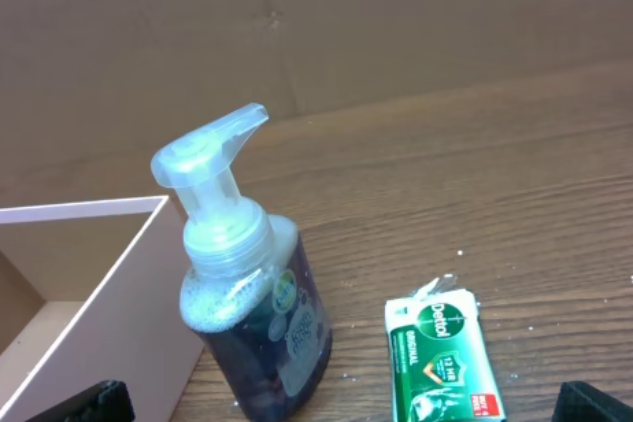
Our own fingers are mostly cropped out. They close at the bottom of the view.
fingertips to the bottle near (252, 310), forward component along the gripper's pointing direction only?

10.8 cm

Left or right of the claw is the bottle?

left

